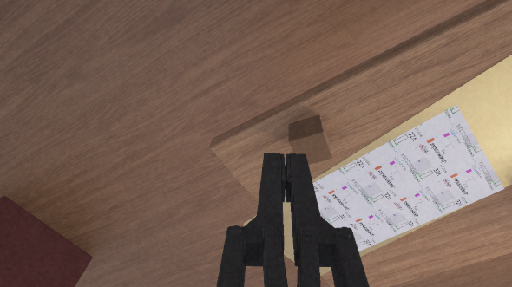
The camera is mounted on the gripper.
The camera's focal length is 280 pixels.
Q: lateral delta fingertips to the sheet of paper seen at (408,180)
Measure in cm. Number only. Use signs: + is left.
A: -22.1
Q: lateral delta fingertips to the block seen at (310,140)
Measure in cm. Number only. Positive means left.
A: -4.4
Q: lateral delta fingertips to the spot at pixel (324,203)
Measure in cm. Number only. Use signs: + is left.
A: -8.5
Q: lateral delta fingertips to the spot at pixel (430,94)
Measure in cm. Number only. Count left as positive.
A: -21.8
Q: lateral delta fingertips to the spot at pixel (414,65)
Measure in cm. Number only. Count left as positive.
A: -18.4
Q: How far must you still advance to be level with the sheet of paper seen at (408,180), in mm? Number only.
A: 229
